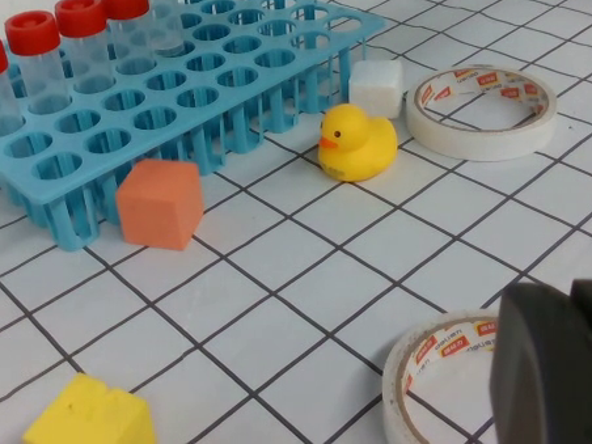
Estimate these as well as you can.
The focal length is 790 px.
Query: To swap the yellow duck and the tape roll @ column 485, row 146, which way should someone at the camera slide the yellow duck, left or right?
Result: Right.
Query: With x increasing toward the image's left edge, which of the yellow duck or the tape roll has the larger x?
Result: The yellow duck.
